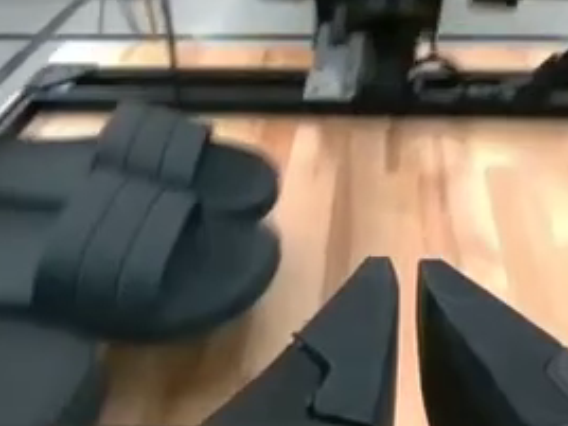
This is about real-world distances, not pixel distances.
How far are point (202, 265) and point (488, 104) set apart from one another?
1.229ft

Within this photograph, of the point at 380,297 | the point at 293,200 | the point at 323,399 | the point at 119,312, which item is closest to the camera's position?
the point at 323,399

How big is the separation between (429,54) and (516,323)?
64.4 centimetres

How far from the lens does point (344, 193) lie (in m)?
0.58

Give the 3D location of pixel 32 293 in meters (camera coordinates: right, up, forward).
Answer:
(-0.136, -0.043, 0.392)

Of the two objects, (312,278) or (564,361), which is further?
(312,278)

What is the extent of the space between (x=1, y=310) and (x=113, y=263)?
7.2 centimetres

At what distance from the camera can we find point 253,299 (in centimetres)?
41.0

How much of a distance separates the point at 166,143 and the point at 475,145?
30.5cm

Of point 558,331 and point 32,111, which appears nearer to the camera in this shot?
point 558,331

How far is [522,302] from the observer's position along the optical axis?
46.6 centimetres

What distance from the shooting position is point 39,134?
693 mm

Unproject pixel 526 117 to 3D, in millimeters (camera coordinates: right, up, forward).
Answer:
(241, 95, 659)

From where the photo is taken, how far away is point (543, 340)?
7.4 centimetres

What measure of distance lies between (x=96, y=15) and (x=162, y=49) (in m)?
2.62

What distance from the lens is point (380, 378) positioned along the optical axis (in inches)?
2.67

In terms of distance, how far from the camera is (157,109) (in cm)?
49.5

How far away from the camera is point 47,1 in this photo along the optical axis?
3.36 m

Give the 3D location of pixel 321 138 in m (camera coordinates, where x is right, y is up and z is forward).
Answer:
(0.037, 0.071, 0.654)

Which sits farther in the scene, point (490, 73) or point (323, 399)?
point (490, 73)

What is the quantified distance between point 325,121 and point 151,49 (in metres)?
0.27

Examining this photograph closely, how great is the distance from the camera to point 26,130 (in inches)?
27.59

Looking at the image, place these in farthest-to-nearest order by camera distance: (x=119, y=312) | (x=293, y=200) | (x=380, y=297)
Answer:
(x=293, y=200) > (x=119, y=312) > (x=380, y=297)
